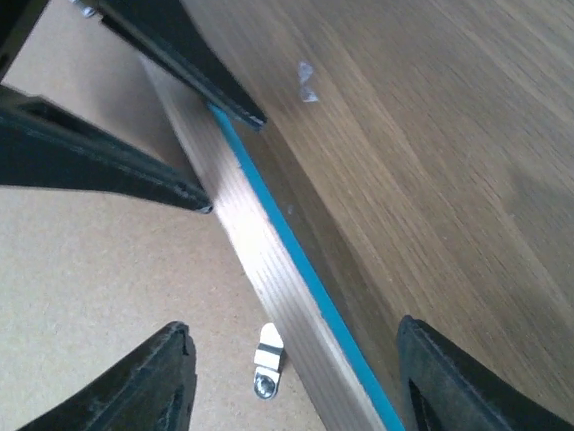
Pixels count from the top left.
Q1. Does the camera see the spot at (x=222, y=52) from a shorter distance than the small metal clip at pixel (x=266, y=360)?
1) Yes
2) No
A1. 2)

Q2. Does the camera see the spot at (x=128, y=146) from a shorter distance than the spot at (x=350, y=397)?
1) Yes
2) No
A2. 2)

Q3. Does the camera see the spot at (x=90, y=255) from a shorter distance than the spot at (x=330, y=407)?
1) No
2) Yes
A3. 1)

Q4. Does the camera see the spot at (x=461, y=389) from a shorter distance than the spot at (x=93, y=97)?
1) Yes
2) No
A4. 1)

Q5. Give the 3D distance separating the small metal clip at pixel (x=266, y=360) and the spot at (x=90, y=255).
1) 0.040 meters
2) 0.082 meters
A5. 2)

